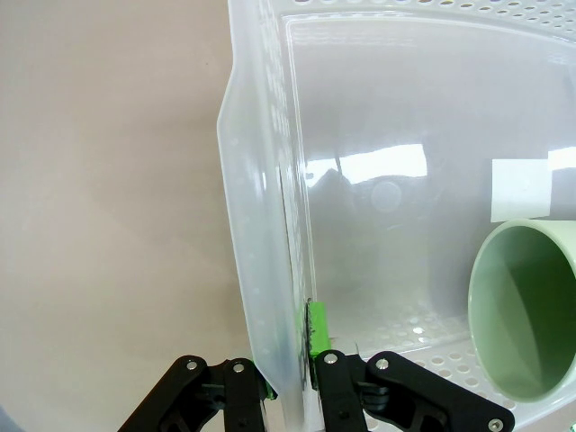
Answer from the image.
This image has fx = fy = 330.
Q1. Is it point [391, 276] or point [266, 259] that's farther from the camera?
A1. point [391, 276]

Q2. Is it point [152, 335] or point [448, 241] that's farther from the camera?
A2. point [152, 335]

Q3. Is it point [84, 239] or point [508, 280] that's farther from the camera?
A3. point [84, 239]

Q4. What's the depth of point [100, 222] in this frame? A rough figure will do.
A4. 7 in

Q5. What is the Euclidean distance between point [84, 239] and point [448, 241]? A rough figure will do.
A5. 9 in

